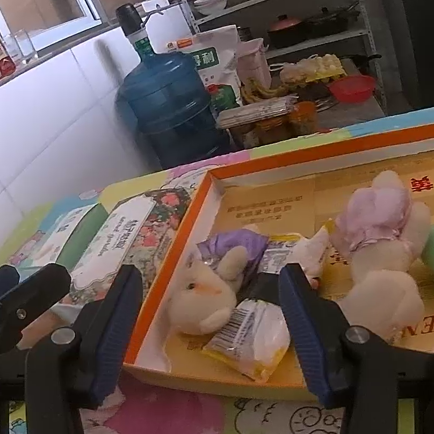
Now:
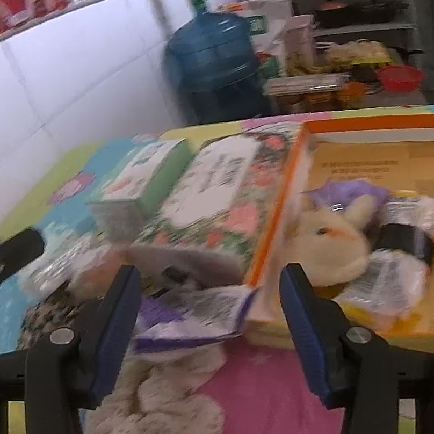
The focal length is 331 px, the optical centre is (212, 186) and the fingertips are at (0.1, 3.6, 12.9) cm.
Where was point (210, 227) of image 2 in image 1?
[100, 288]
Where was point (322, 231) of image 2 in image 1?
[191, 286]
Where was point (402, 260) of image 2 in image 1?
[263, 310]
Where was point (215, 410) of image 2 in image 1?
out of view
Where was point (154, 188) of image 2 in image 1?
[68, 253]
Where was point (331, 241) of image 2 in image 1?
[197, 296]
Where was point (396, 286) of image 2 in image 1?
[254, 337]
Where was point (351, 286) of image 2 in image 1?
[216, 336]
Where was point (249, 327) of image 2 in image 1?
[138, 372]
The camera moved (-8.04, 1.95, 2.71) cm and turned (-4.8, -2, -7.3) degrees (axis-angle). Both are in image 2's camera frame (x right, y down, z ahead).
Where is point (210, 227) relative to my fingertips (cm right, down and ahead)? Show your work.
Same point in image 1: (100, 288)
Lens distortion: too large to triangulate
Depth ~ 20.3 cm
Right of the camera = (x - centre x) * depth / focal length = (210 - 212) * 20.3 / 331 = -0.1 cm
Down from the camera = (y - centre y) * depth / focal length = (227 - 186) * 20.3 / 331 = 2.5 cm
From the fingertips = (right, down, depth) - fingertips = (-0.1, 2.5, 20.3) - (0.1, 3.6, 12.9) = (-0.2, -1.1, 7.4) cm
Is that point where the fingertips would close? no
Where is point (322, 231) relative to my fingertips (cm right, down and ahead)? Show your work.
Same point in image 1: (191, 286)
Lens distortion: small
With the camera's turn undone = (191, 286) rotated by (4.8, 2, 7.3) degrees = (192, 254)
Disparity in x = 192 - 322 = -130 px
Pixels from centre = 192 - 212 = -20 px
Depth = (focal length * move right - pixels from centre * move ahead) / disparity = (331 * (-8.04) - (-20) * 2.71) / (-130) = (-2661.24 - (-54.2)) / (-130) = -2607.04 / (-130) = 20.1 cm
Right of the camera ~ 7.0 cm
Down from the camera ~ 2.9 cm
From the fingertips = (right, down, depth) - fingertips = (7.0, 2.9, 20.1) - (0.1, 3.6, 12.9) = (6.9, -0.7, 7.2) cm
Is that point where the fingertips would close? no
